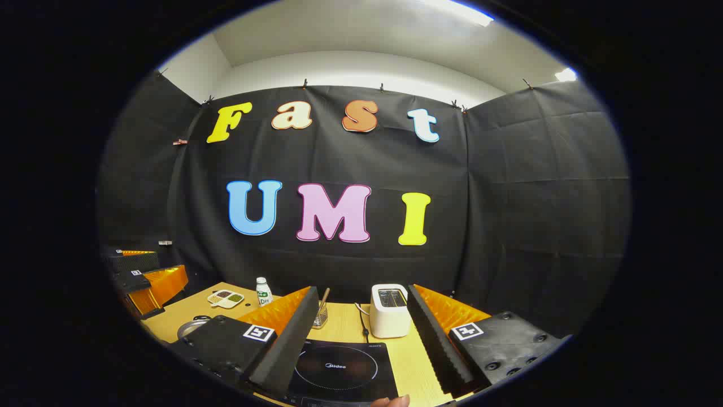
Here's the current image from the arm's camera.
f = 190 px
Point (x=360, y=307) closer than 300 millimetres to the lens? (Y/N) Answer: N
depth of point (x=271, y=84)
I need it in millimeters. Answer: 1017 millimetres
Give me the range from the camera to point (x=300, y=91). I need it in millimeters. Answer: 967 millimetres
